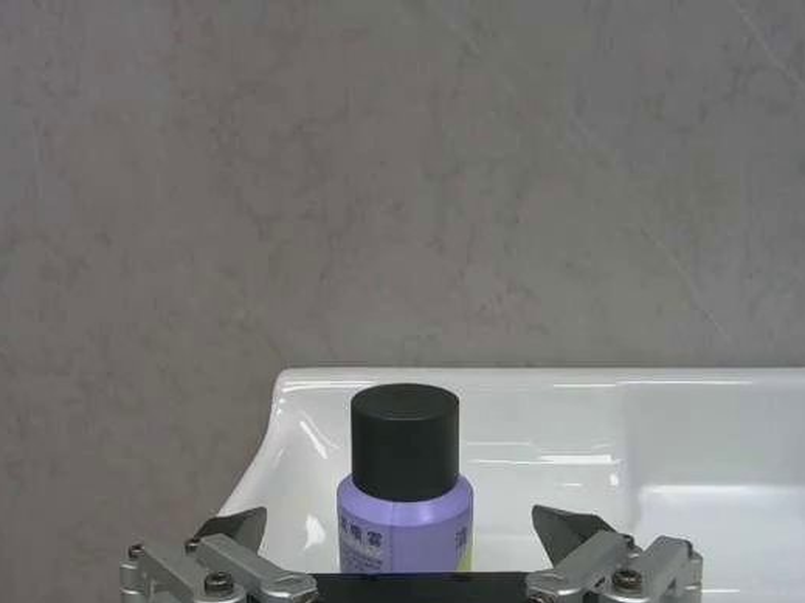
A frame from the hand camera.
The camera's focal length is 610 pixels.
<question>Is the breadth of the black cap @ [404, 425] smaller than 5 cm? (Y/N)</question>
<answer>Y</answer>
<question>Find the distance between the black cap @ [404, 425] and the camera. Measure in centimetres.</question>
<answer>17.4</answer>
